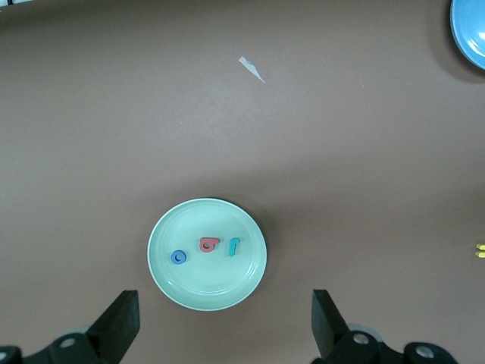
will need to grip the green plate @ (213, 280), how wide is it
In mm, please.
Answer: Roughly 199 mm.
